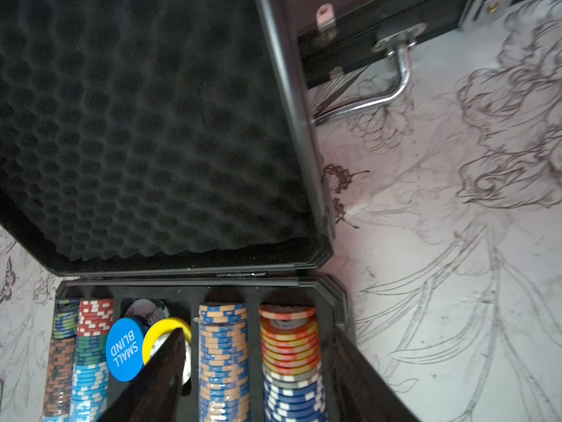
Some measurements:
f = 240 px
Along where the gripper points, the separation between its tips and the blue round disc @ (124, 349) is 3.0 inches.
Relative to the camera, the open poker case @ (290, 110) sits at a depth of 4.4 inches.
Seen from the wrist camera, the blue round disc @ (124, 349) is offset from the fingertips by 4.8 inches left.
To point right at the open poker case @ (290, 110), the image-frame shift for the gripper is up.
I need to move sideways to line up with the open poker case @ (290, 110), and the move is 0.6 inches right.
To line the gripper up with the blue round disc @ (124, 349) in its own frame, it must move 4.7 inches down.
